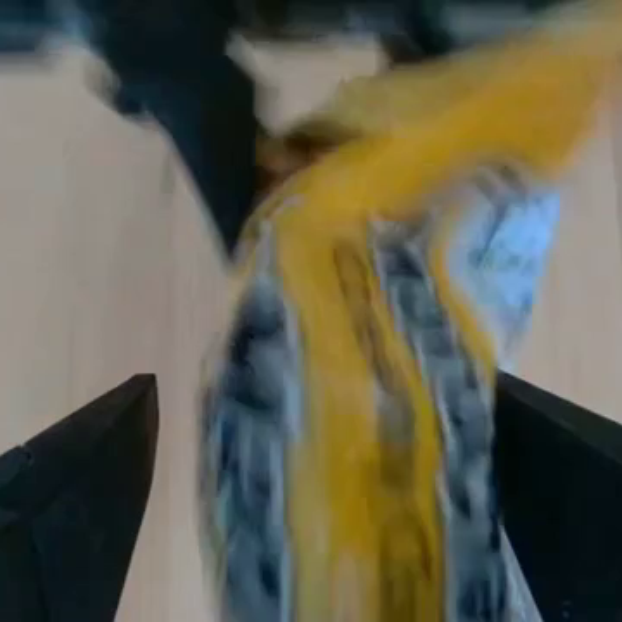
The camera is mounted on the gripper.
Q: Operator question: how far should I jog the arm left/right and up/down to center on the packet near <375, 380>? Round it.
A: 1 cm right, 2 cm up
